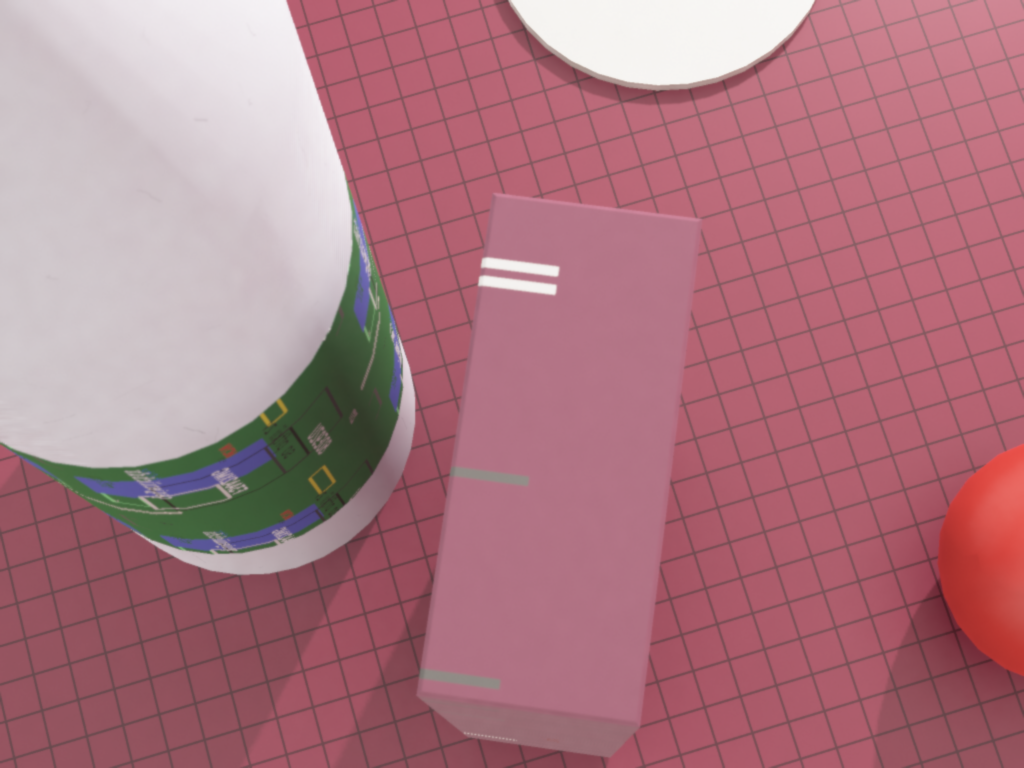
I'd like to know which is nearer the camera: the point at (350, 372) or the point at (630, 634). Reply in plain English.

Comparing the point at (350, 372) with the point at (630, 634), the nearer to the camera is the point at (630, 634).

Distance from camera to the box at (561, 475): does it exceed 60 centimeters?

No

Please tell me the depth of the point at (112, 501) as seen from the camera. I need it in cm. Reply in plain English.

The point at (112, 501) has a depth from the camera of 37.4 centimeters.

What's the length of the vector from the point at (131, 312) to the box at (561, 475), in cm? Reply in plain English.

The straight-line distance between the point at (131, 312) and the box at (561, 475) is 8.4 centimeters.

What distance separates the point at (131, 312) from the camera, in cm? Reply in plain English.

Measured from the camera, the point at (131, 312) is 25.6 centimeters away.

